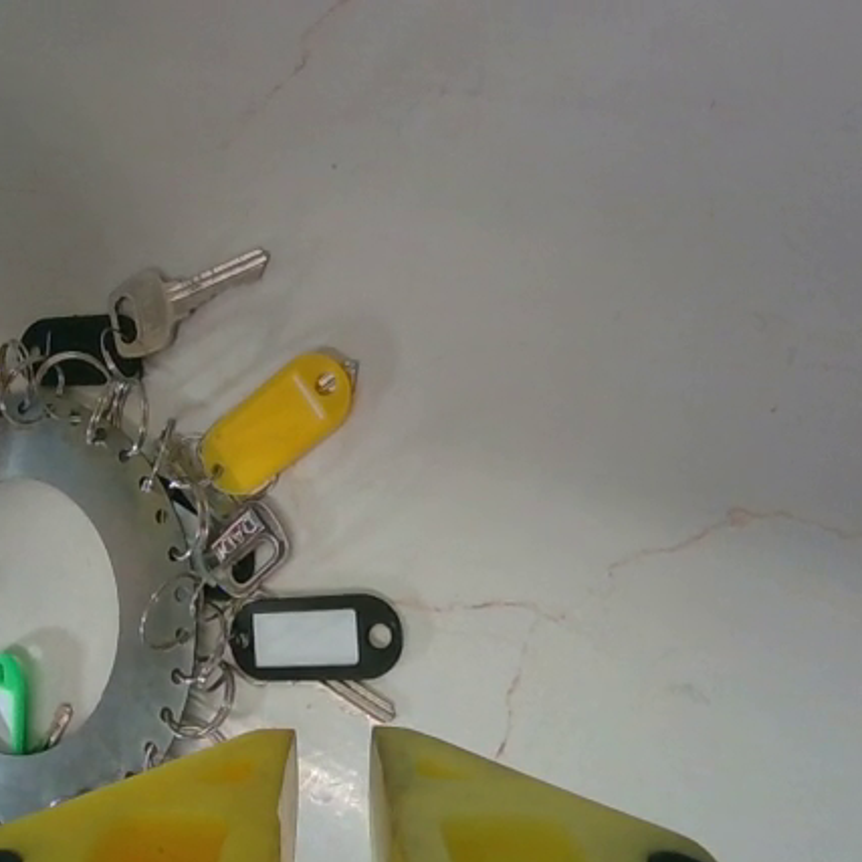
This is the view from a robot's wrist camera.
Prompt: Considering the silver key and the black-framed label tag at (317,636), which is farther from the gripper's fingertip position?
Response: the silver key

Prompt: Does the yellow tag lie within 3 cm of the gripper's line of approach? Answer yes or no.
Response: yes

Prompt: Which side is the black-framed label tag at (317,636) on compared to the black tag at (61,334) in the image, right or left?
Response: right

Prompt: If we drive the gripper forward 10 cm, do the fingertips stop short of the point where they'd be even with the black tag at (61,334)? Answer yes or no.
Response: yes

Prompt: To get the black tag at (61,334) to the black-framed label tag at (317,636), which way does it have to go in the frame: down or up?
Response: down

